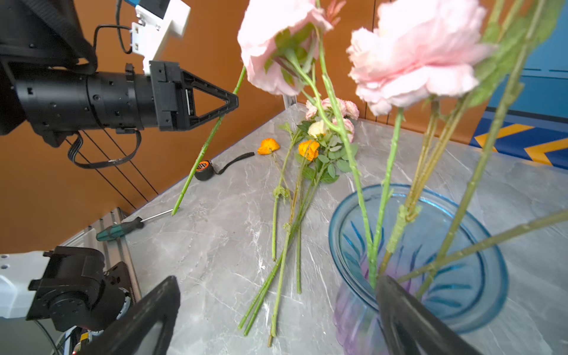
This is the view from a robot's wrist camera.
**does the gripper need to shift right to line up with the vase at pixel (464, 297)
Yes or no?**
yes

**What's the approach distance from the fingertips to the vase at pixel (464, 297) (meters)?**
0.012 meters

